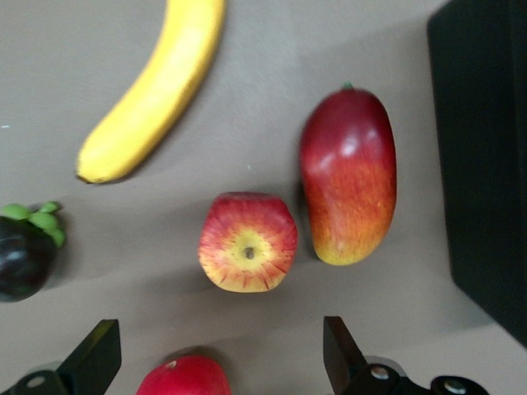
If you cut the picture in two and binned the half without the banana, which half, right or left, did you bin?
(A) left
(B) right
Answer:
B
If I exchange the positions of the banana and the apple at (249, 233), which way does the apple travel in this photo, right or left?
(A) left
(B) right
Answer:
A
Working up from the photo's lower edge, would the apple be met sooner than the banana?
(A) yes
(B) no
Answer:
A
